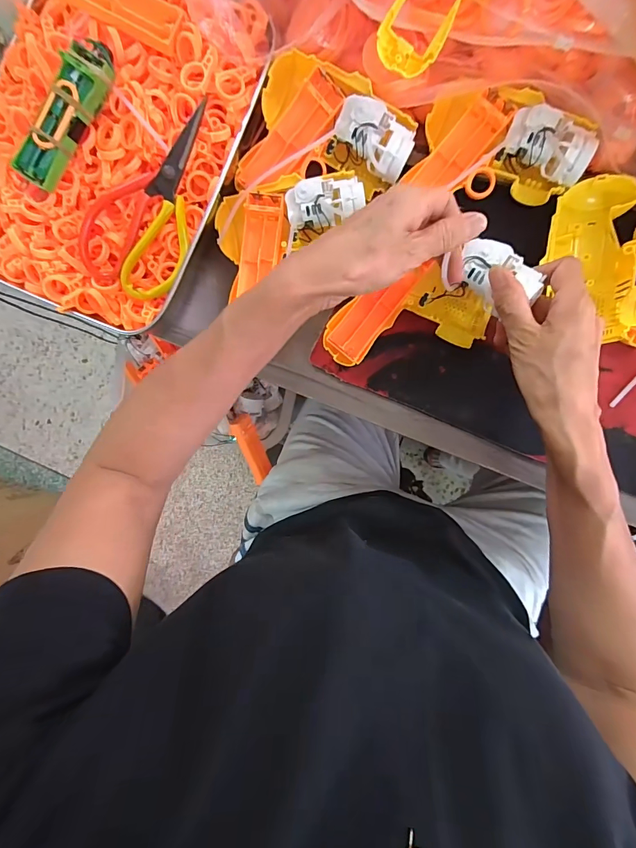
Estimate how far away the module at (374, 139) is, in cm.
33.6
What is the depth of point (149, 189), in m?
0.331
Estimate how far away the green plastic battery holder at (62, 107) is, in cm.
32.0
